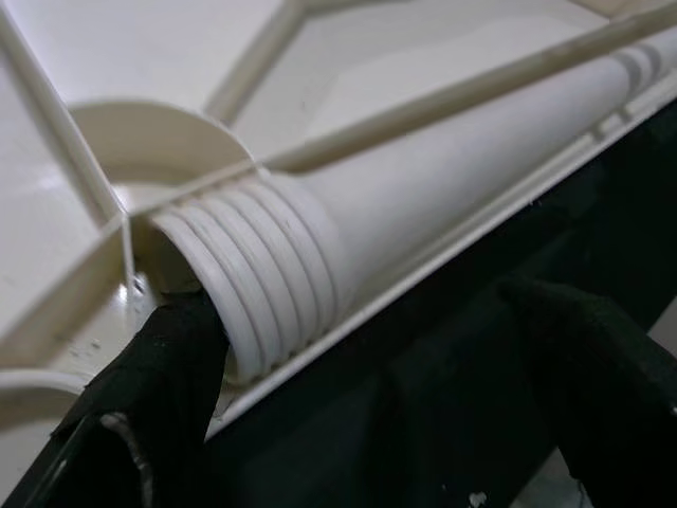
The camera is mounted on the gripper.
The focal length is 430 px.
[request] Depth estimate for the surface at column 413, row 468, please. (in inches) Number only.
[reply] 6.2
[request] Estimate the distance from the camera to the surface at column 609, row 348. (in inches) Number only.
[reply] 2.7
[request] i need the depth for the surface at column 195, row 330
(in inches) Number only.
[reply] 3.0
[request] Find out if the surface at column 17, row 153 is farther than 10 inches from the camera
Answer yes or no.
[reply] No
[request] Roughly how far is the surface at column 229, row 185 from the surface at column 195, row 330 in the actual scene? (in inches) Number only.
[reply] 1.5
